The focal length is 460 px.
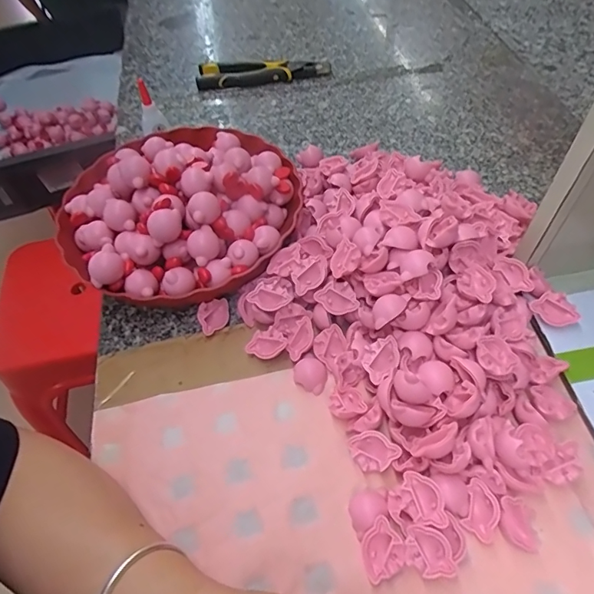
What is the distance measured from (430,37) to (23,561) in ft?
2.60

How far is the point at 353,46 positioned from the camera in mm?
699

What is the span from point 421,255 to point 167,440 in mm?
246

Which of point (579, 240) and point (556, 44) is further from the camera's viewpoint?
point (556, 44)

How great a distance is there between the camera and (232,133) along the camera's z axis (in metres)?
0.51

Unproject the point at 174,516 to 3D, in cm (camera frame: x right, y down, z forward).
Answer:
(-8.9, 15.9, 33.1)

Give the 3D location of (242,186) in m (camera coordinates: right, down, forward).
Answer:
(-0.054, -0.109, 0.453)

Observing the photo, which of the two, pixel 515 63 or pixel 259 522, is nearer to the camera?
pixel 259 522

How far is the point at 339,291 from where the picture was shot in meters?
0.39

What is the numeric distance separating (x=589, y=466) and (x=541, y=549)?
0.07 metres

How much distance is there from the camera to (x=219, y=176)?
435 millimetres

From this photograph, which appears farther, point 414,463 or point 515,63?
point 515,63

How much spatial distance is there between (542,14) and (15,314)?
96.5 cm

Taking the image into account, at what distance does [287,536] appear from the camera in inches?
12.42

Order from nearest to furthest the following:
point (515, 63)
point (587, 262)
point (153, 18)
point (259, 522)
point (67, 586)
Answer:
1. point (67, 586)
2. point (259, 522)
3. point (587, 262)
4. point (515, 63)
5. point (153, 18)

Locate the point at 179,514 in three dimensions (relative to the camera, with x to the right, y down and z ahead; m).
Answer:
(-0.085, 0.158, 0.331)

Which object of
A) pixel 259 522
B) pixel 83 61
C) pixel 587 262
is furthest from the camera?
pixel 83 61

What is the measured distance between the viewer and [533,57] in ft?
2.17

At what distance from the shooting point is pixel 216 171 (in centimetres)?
43.3

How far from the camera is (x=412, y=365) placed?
0.35 meters

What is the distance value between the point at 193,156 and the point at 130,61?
342 mm

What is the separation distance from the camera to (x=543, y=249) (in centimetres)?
37.7

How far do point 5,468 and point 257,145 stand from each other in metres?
0.37
